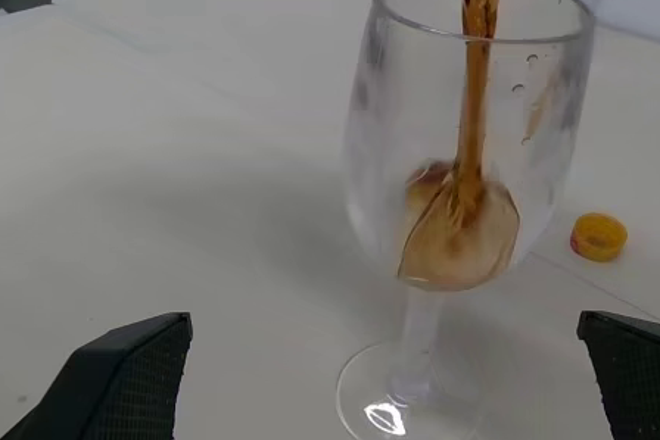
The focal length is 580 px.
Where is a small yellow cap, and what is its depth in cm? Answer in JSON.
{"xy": [598, 236], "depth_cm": 34.3}
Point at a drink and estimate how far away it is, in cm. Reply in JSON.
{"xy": [470, 97], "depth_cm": 14.2}
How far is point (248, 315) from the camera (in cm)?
30.3
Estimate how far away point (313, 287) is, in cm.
31.8
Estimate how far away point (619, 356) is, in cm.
9.1
